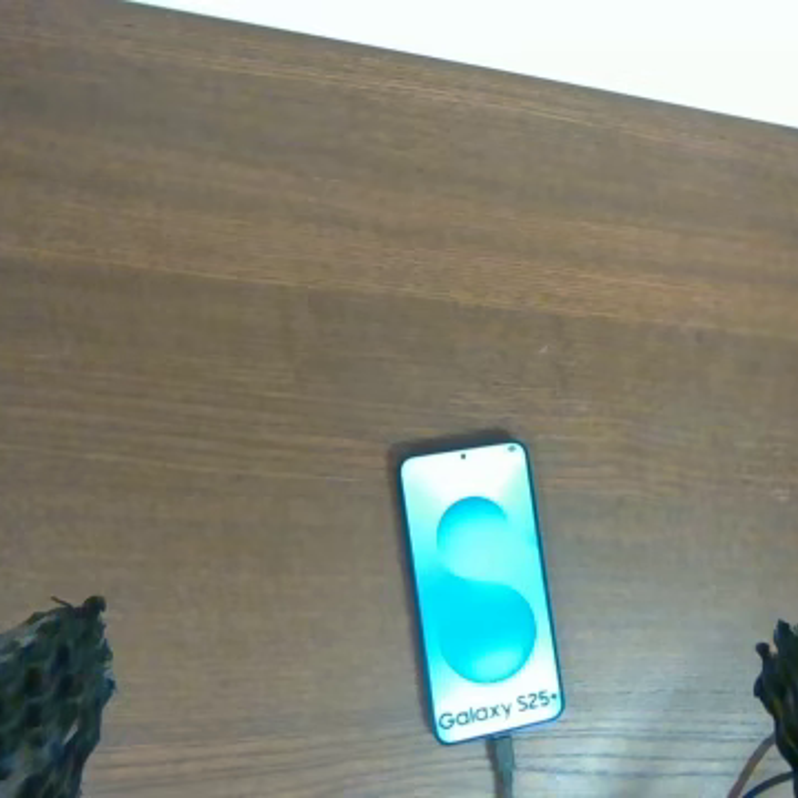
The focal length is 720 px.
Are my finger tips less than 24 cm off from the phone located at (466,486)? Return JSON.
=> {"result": false}
